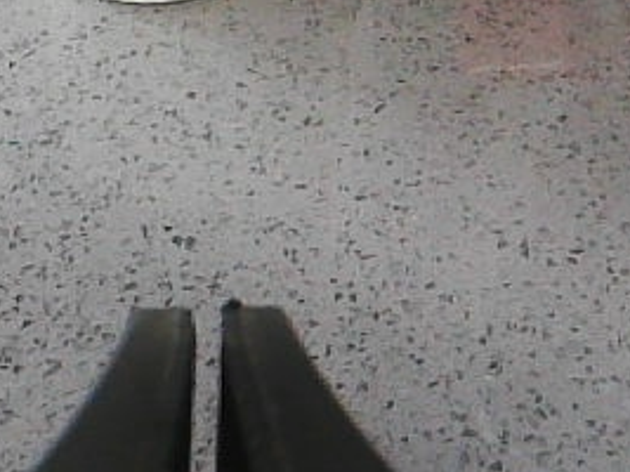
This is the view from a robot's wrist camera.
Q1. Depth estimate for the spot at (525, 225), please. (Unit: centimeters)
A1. The depth is 30.0 cm.

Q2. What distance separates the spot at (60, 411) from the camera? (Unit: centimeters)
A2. It's 26.2 cm away.

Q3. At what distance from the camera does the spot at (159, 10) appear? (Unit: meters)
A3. The depth is 0.337 m.

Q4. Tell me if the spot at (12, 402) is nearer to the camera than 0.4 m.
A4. Yes

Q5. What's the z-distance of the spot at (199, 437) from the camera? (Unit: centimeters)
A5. Estimated at 26.2 cm.

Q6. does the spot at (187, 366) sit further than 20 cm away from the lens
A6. No

